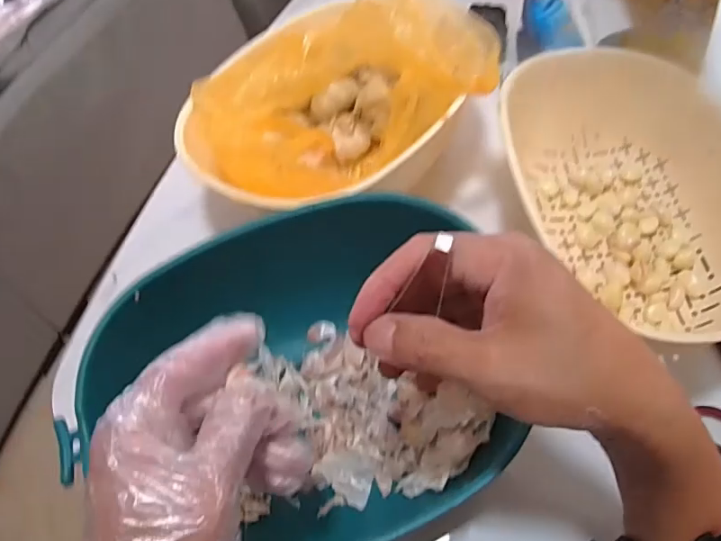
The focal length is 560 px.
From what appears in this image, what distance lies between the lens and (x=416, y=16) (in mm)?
416

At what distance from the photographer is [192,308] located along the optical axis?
417 millimetres

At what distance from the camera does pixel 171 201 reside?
0.583m

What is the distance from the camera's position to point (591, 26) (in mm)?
551

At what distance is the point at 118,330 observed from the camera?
392 millimetres

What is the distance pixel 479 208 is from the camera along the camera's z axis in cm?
53.6

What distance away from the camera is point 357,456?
398mm

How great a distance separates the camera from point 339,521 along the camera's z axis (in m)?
0.372

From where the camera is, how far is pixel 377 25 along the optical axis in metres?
0.425
